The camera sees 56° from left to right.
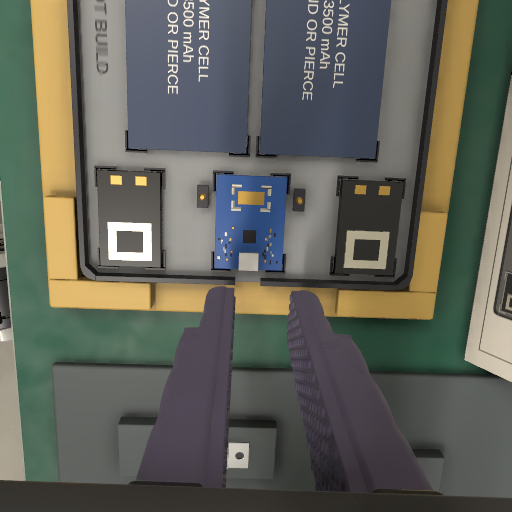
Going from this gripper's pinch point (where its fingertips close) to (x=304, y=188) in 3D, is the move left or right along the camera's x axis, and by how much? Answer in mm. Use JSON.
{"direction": "right", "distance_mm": 20}

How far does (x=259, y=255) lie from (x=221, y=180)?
0.128ft

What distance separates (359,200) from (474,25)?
90 millimetres

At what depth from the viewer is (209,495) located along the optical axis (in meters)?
0.072

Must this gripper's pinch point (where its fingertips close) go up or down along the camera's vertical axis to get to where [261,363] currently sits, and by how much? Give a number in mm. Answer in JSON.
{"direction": "down", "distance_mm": 33}

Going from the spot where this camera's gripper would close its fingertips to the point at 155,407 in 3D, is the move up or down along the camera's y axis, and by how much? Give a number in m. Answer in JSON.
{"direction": "down", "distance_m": 0.056}

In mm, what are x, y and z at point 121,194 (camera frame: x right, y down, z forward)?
(-60, -28, 218)

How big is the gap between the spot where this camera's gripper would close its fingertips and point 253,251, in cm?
3.5

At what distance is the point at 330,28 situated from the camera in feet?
0.668

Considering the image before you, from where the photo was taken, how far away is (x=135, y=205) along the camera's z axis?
219 millimetres

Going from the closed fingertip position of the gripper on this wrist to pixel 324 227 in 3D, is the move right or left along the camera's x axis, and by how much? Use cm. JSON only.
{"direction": "right", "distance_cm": 3.0}

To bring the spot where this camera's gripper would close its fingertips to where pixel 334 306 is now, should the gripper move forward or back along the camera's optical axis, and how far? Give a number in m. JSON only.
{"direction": "forward", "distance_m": 0.035}

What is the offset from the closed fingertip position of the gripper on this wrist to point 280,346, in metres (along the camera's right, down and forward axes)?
(0.011, 0.023, 0.053)

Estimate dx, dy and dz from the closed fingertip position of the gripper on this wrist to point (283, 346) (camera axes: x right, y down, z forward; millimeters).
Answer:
(12, 23, 53)

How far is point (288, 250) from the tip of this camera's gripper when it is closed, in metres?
0.039

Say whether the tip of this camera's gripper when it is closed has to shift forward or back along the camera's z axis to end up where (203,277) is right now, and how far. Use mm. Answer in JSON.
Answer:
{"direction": "forward", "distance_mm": 23}

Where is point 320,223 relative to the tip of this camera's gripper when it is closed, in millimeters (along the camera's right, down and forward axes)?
(28, -41, 21)

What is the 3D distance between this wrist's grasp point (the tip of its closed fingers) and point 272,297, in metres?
0.034

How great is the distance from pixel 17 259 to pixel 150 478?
0.618 ft

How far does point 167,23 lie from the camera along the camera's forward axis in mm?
202
